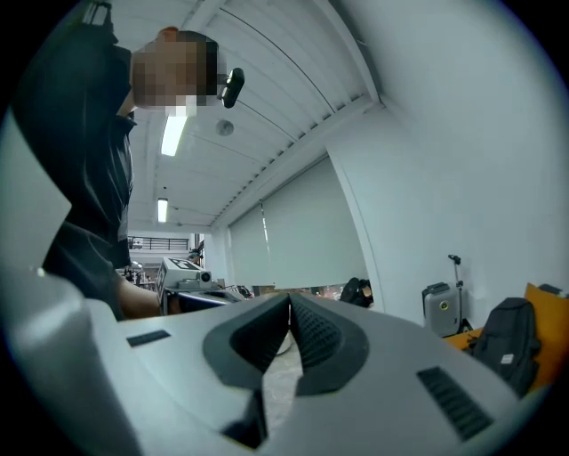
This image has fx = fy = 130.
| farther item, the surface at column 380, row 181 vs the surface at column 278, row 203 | surface at column 278, row 203 |
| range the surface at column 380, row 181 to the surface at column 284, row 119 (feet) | 4.8 |
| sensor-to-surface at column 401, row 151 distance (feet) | 3.5 |
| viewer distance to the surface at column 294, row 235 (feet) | 7.2 |
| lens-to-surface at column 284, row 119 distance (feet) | 5.1 |
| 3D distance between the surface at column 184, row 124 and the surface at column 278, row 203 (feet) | 6.2 |
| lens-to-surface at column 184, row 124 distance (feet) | 3.1 |
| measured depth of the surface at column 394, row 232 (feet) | 3.7 |
